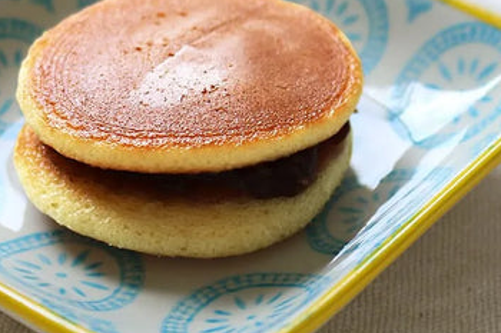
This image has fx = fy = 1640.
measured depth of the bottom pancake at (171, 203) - 0.371 meters
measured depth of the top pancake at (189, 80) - 0.381 meters
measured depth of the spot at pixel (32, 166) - 0.382 meters
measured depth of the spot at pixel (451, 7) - 0.437 meters
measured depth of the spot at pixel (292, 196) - 0.375 meters
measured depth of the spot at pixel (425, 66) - 0.435 meters
